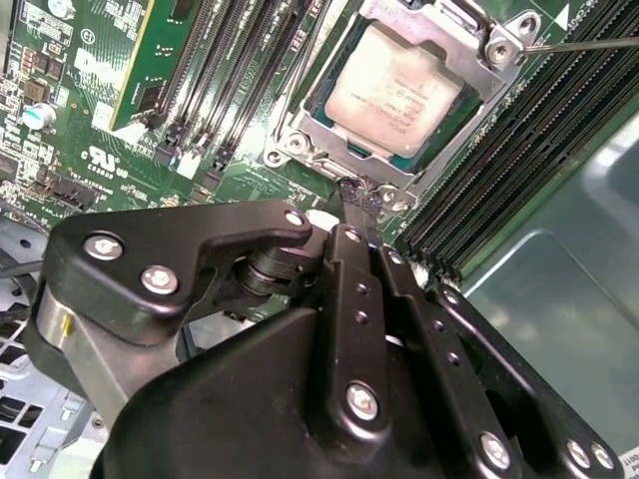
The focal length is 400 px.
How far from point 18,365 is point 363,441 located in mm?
222

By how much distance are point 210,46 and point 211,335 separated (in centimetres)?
17.4

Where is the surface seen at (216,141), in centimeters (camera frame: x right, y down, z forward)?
(-4.2, -4.0, 16.5)

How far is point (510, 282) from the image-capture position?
184 mm

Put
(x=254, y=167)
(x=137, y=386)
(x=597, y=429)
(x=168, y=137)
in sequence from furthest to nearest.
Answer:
(x=254, y=167)
(x=168, y=137)
(x=597, y=429)
(x=137, y=386)

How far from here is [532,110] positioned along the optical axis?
0.16m

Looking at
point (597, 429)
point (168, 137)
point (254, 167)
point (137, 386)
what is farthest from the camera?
point (254, 167)

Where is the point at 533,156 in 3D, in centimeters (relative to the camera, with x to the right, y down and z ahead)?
(9.3, -3.5, 16.9)

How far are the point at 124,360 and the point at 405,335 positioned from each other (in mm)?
61

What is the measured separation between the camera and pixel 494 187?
0.18m

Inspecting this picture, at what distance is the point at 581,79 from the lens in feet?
0.50

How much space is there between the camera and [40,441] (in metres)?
0.18

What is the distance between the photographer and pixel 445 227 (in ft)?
0.61

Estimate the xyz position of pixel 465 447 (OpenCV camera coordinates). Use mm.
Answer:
(24, 34, 64)

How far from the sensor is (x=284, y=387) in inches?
2.64

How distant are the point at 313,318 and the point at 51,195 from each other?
15.6cm

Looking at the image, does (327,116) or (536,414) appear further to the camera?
(327,116)

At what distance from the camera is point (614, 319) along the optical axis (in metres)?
0.14

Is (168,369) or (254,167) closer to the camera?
(168,369)

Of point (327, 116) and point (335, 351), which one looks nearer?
point (335, 351)

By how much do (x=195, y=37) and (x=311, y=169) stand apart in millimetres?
68

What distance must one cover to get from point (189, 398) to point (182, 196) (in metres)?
0.14

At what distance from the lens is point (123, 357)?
6.7 centimetres
